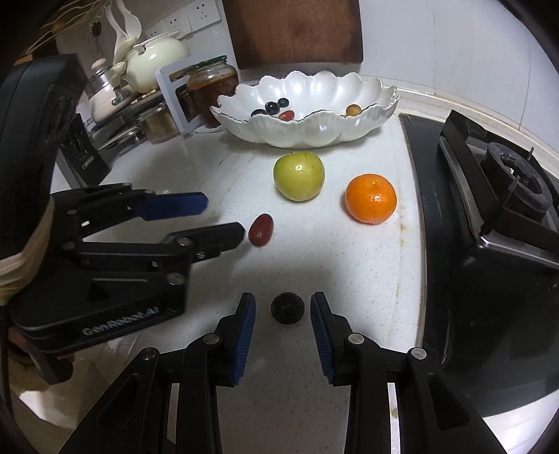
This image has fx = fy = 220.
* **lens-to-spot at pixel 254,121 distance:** 8 inches
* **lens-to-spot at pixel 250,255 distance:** 7 inches
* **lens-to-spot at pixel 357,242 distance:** 7 inches
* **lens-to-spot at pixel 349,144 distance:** 10 inches
